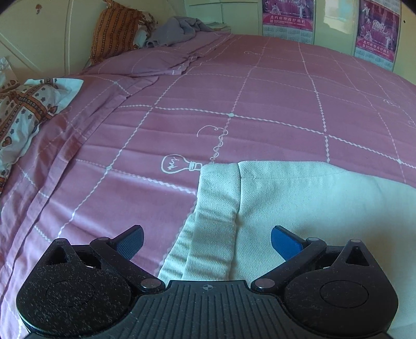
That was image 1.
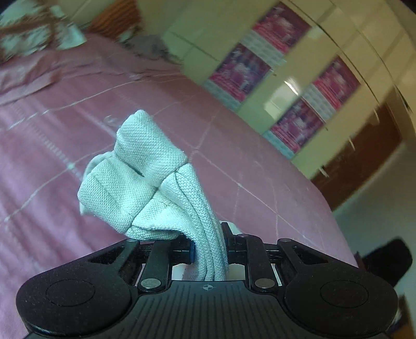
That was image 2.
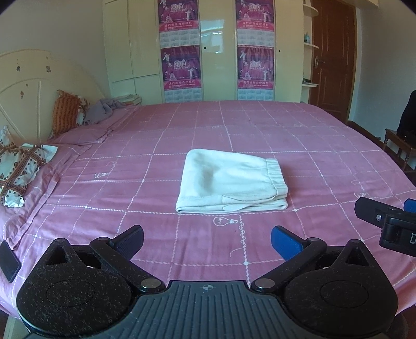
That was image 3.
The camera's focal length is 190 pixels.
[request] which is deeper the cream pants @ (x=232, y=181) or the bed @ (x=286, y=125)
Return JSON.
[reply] {"value": "bed"}
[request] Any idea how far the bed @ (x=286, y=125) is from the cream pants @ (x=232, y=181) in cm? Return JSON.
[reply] {"value_cm": 61.5}
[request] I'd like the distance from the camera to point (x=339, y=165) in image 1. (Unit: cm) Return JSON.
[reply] {"value_cm": 21.6}
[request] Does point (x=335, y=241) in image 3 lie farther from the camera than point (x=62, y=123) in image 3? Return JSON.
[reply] {"value": false}
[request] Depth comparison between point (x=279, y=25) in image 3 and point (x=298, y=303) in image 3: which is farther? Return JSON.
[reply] {"value": "point (x=279, y=25) in image 3"}
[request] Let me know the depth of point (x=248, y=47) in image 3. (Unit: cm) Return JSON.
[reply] {"value_cm": 157.7}
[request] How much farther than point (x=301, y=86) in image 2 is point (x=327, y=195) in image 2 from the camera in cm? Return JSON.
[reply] {"value_cm": 109.1}
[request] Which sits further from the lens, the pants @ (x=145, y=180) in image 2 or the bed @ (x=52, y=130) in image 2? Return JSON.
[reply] {"value": "bed"}
